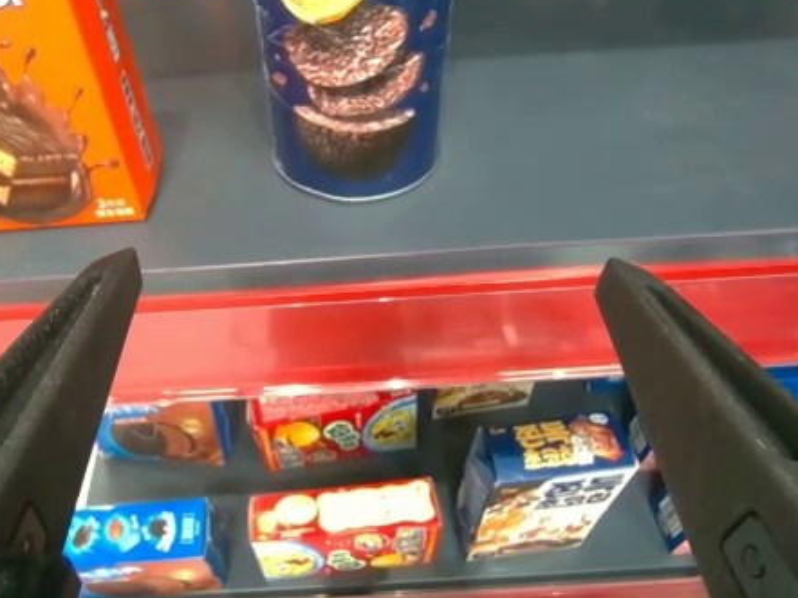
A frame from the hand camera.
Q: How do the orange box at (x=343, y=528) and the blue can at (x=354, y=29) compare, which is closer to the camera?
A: It's the blue can.
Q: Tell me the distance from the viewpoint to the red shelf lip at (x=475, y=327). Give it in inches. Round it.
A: Looks like 8 inches.
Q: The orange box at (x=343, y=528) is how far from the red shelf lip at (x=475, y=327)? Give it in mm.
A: It comes to 293 millimeters.
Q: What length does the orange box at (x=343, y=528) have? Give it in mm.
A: My estimate is 149 millimeters.
